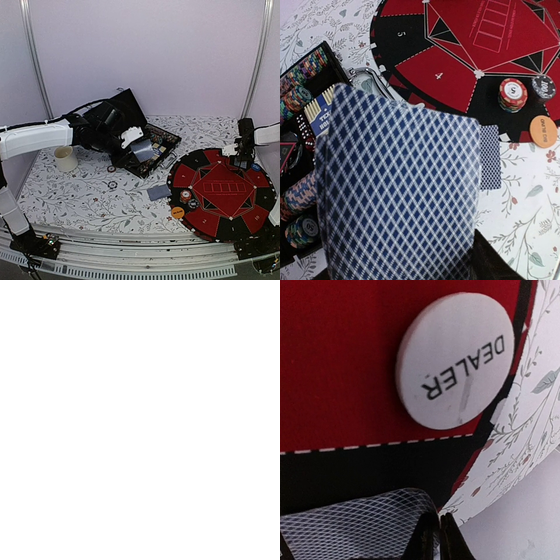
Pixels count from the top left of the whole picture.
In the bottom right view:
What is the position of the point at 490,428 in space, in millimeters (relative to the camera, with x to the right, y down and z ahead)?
(35, 4, 96)

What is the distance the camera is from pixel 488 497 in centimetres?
17.8

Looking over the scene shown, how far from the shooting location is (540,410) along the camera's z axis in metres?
0.131

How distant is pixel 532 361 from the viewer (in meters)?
0.089

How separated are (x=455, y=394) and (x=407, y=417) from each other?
17mm

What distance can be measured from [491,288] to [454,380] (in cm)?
3.3

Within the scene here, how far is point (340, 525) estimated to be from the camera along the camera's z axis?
2.97 inches

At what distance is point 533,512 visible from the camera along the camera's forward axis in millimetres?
242

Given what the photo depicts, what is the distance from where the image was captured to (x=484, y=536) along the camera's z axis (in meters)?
0.226

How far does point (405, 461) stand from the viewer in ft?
0.248

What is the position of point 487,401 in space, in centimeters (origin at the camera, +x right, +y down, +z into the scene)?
(2.7, -0.7, 7.6)

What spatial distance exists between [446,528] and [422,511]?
0.025 m

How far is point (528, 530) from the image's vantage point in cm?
22.3

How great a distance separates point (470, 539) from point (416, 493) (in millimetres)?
193

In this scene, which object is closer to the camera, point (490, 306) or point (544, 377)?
point (490, 306)

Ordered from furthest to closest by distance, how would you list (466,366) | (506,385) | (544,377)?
(544,377)
(506,385)
(466,366)

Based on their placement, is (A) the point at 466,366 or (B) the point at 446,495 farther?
(B) the point at 446,495

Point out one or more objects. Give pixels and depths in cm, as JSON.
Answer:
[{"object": "white dealer button", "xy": [455, 367], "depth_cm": 5.8}]
